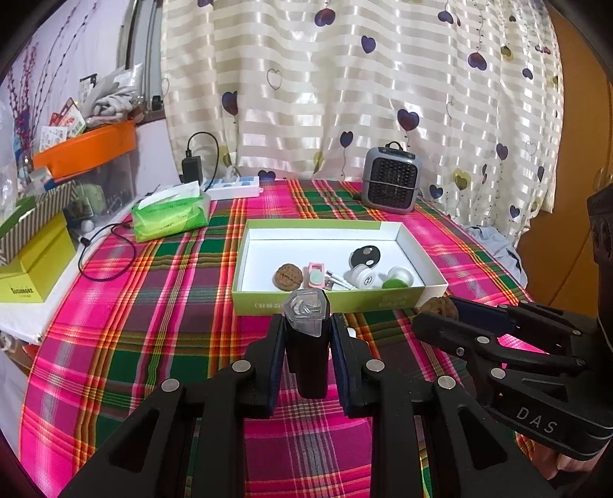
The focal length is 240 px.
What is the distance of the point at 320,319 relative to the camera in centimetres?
10.5

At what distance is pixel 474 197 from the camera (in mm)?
659

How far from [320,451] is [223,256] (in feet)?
0.87

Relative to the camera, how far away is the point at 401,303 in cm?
24.7

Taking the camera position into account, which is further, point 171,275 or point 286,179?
point 286,179

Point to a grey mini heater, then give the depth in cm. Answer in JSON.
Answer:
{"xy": [391, 185], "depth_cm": 43.6}

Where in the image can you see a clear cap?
[306, 312]

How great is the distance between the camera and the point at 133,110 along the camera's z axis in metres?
0.35

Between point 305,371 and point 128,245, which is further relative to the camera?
point 128,245

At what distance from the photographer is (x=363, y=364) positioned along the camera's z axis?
3.10 inches

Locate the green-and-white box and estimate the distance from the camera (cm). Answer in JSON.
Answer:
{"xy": [337, 305], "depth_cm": 23.5}

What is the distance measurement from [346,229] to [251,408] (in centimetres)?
31.2

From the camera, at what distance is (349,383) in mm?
71

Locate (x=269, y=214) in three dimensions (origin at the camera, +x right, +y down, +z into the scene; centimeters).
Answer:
(-6.9, -8.4, 42.7)

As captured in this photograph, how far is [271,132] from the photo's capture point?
1.632 feet

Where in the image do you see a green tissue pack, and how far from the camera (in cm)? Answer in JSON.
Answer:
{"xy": [170, 217], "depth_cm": 33.9}

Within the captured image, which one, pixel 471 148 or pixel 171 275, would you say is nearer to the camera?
pixel 171 275

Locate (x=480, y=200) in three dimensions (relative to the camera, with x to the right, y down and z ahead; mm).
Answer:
(664, -226, 703)

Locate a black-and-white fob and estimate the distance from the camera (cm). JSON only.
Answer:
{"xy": [366, 257], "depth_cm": 30.3}

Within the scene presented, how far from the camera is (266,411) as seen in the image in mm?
65

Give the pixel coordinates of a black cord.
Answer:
(112, 274)

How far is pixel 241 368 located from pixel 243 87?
54.1 centimetres

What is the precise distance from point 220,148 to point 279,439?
0.57 meters
